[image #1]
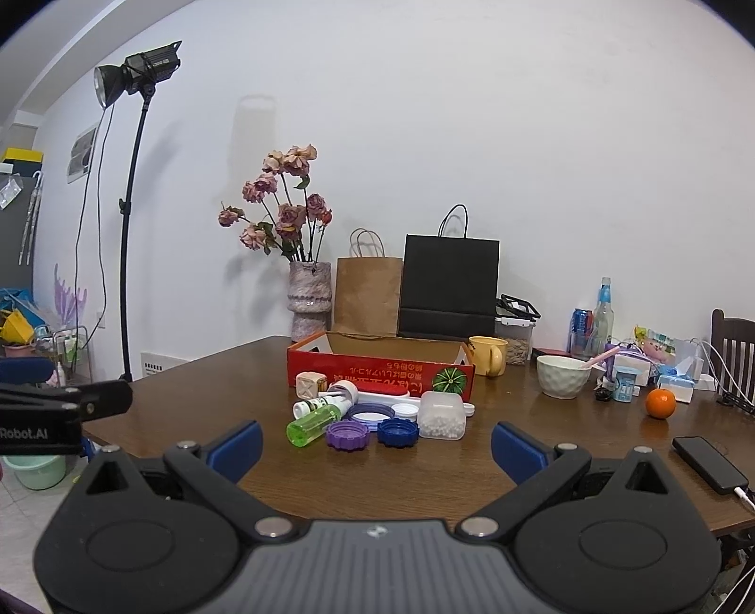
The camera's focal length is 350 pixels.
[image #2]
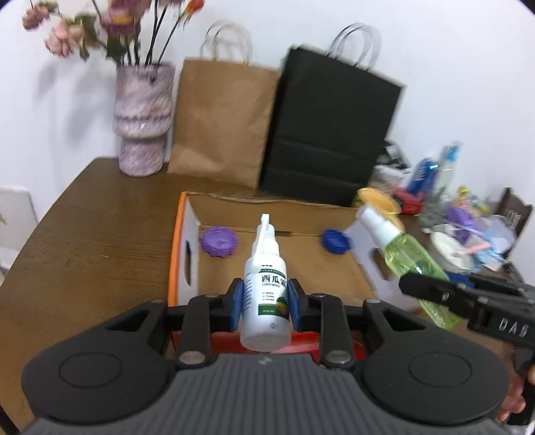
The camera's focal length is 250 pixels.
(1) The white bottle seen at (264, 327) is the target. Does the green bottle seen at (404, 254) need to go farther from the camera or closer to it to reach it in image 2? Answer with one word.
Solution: Closer.
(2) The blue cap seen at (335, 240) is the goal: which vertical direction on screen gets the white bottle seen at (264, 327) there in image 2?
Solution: Up.
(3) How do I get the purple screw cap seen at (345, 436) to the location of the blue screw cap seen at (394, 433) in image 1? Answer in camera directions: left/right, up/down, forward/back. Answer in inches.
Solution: Right by 2 inches / up by 0 inches / forward by 0 inches.
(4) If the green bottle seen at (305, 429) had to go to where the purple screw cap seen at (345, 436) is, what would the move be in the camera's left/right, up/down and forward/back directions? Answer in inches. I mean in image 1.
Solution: Right by 2 inches / down by 0 inches / back by 0 inches.
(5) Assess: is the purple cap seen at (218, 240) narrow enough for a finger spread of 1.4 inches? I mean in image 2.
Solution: No.
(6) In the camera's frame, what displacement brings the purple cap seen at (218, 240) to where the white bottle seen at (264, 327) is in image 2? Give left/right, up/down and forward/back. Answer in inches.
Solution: Right by 3 inches / down by 1 inch / back by 10 inches.
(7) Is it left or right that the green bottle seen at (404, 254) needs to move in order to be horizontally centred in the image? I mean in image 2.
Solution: Left.
